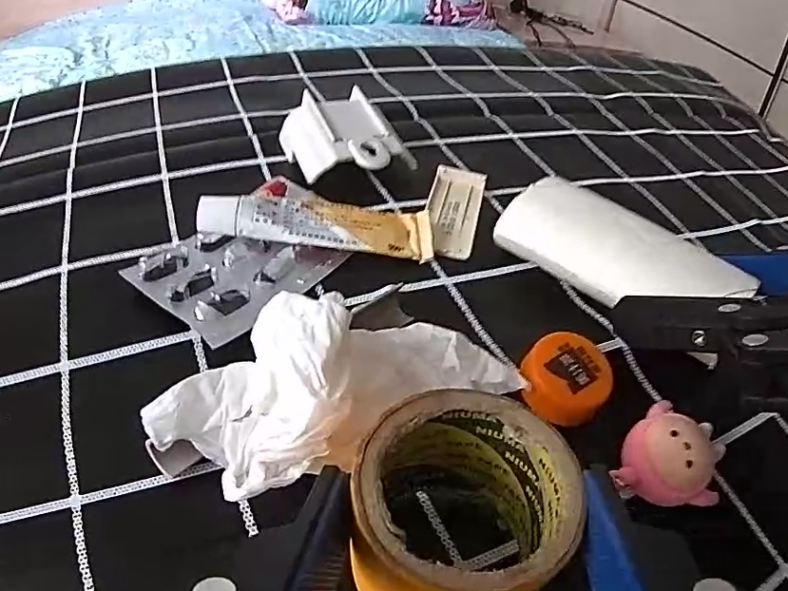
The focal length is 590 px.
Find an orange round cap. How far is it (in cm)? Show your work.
Location: (567, 376)
Opposite edges: (528, 350), (602, 407)
Size in pixels = sqrt((602 - 528)^2 + (407 - 350)^2) = 93 px
Actual size: about 3.0 cm
Distance from the camera = focal length * actual size / size in pixels = 590 * 3.0 / 93 = 19.0 cm
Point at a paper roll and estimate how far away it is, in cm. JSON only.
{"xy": [610, 253], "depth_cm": 20.9}
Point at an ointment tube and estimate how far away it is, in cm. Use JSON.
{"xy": [306, 219], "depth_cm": 21.7}
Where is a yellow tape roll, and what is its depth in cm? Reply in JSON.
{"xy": [463, 543], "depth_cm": 15.2}
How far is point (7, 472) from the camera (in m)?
0.13
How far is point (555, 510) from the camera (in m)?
0.11
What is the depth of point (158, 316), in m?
0.18
